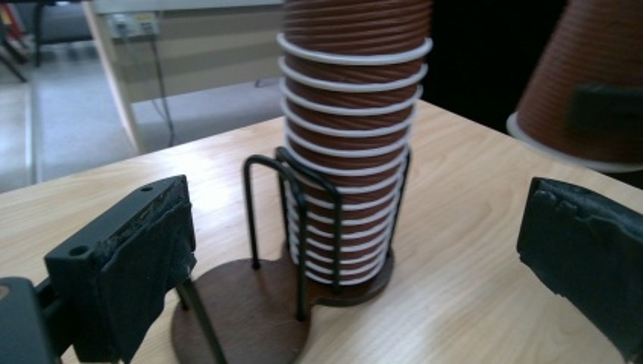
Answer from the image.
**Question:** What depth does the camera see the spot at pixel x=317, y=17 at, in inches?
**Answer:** 6.3 inches.

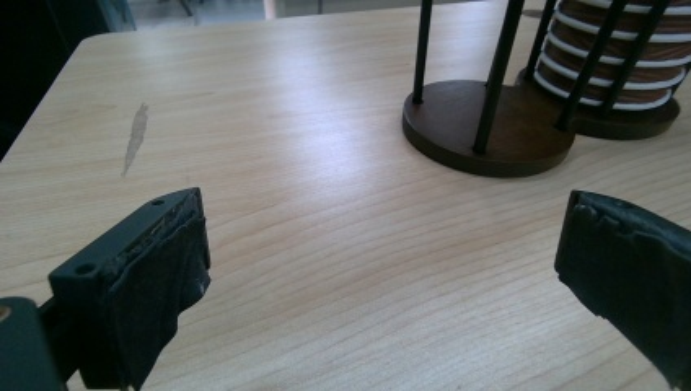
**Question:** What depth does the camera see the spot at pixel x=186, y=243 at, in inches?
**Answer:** 3.1 inches.

